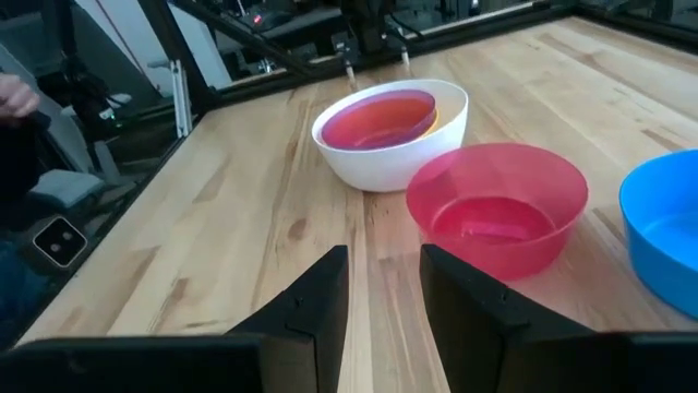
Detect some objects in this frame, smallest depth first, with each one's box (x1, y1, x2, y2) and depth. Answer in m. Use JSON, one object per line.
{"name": "blue plastic bowl", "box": [619, 150, 698, 318], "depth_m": 0.234}
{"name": "red plastic bowl", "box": [407, 143, 588, 281], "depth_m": 0.282}
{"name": "white plastic bowl", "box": [312, 80, 469, 192], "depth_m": 0.314}
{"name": "red plastic bowl", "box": [322, 90, 436, 150], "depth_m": 0.406}

